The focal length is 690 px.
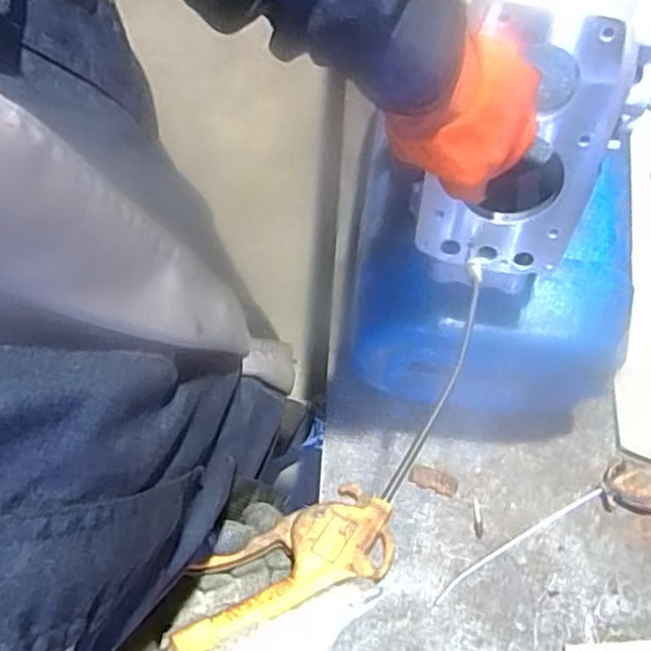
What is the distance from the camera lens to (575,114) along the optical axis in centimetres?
46.8

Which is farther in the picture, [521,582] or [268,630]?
[521,582]

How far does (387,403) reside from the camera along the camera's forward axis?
84.8 centimetres

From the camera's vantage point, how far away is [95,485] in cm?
21.1

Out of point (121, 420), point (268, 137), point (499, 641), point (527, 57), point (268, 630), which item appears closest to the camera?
point (121, 420)

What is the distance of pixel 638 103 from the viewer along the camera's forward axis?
47.3 cm

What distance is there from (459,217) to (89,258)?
41.8 cm

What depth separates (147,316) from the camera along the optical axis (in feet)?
0.737

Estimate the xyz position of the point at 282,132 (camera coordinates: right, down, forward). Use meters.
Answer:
(-0.091, -0.413, 1.520)

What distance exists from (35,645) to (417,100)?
0.347 meters

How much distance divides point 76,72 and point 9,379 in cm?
9.4

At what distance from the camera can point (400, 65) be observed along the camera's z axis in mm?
397

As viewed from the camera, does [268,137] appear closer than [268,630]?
No

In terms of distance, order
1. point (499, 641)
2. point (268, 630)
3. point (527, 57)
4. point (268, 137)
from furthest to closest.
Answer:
point (268, 137) → point (499, 641) → point (527, 57) → point (268, 630)

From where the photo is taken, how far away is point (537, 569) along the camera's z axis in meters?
0.793

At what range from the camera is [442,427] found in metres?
0.853

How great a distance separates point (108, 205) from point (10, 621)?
115 mm

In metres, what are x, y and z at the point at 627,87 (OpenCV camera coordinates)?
(0.202, -0.158, 0.465)

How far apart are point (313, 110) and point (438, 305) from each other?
38.00 inches

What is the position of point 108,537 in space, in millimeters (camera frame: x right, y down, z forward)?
(-70, 68, 219)

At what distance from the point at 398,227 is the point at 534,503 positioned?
1.257 ft

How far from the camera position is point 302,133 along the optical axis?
4.972ft

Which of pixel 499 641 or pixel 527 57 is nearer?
pixel 527 57
